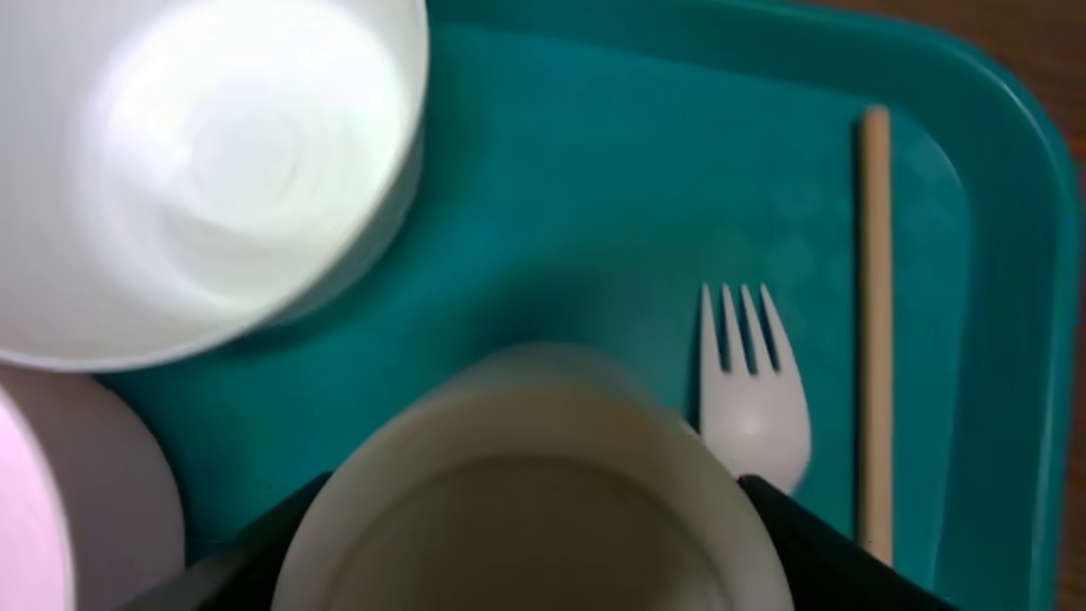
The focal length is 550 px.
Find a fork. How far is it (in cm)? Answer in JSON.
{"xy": [755, 421], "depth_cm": 12.7}
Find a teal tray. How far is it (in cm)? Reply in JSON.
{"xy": [638, 177], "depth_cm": 15.0}
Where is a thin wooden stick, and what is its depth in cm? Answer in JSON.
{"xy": [876, 248], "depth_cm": 14.2}
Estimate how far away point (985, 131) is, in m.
0.144
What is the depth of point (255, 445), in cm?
14.1
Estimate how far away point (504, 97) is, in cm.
15.4
